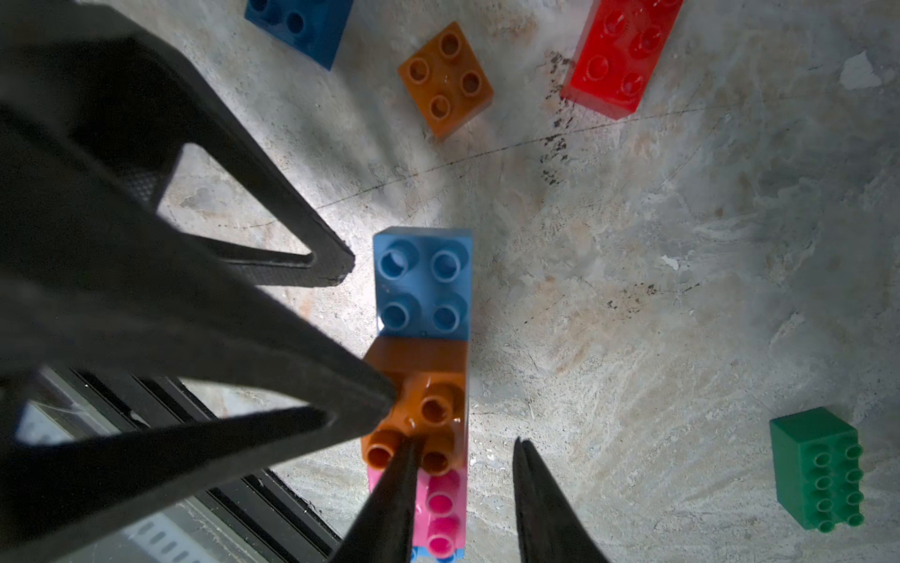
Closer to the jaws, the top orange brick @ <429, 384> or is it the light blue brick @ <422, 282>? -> the top orange brick
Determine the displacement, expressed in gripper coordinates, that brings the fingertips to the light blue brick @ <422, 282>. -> left by 0.011 m, up by 0.043 m and forward by 0.025 m
